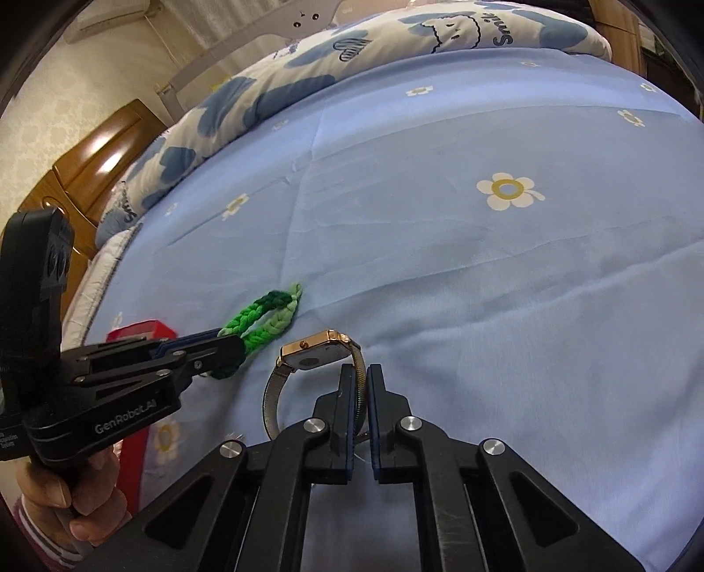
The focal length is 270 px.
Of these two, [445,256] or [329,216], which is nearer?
[445,256]

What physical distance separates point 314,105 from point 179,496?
671 mm

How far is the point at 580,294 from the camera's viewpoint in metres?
0.110

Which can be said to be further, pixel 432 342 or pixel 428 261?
pixel 428 261

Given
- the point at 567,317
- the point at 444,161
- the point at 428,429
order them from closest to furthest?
the point at 428,429
the point at 567,317
the point at 444,161

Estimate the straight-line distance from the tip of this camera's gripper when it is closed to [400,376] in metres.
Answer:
0.021

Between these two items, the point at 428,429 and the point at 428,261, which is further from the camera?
the point at 428,261

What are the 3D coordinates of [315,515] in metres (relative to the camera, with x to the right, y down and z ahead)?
(-0.021, 0.107, 0.105)

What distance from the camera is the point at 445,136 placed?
9.14 inches

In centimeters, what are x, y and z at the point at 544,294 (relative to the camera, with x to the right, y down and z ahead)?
(10.0, -0.4, 12.0)

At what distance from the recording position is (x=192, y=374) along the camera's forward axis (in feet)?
0.421

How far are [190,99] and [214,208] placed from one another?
144.0cm

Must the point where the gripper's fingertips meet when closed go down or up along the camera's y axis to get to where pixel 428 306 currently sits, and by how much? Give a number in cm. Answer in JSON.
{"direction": "up", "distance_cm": 3.5}

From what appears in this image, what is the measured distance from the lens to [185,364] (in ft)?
0.397

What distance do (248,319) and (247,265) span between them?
0.274 feet

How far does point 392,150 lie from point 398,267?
0.522ft

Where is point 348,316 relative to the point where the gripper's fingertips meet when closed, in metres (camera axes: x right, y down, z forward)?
(-0.006, -0.028, 0.035)

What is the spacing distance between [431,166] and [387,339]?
0.160 metres

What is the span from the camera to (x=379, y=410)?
0.089 meters

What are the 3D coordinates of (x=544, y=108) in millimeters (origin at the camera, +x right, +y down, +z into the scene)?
(230, -240, 209)

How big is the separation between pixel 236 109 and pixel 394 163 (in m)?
0.611

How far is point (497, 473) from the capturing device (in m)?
0.056

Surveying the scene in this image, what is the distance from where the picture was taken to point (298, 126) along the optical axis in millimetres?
433

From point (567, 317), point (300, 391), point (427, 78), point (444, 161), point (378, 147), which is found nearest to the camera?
point (567, 317)

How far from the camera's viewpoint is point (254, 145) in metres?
0.481

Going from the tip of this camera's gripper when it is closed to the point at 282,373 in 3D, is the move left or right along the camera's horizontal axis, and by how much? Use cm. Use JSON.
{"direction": "left", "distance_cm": 4.1}

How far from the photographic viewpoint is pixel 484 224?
0.523ft
